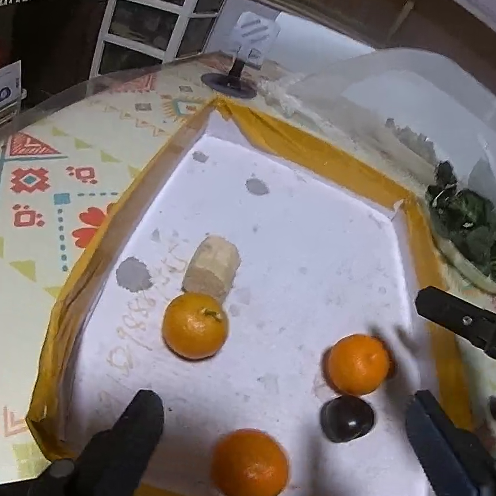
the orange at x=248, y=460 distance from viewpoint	0.134 meters
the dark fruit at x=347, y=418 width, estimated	0.029 meters
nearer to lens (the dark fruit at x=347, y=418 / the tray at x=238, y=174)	the dark fruit
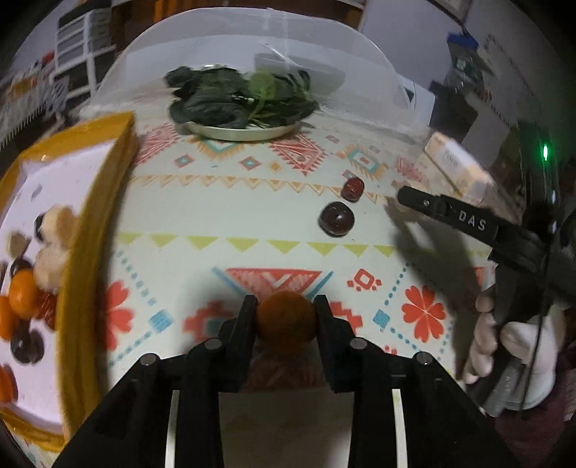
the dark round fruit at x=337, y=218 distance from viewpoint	0.166 meters
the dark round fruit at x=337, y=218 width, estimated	0.027 meters
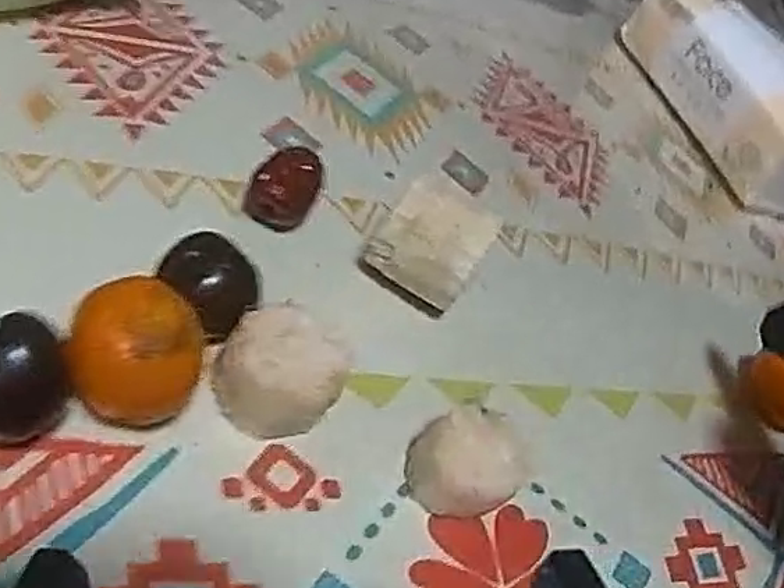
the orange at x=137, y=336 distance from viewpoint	0.184 meters
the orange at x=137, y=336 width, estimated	0.031 meters
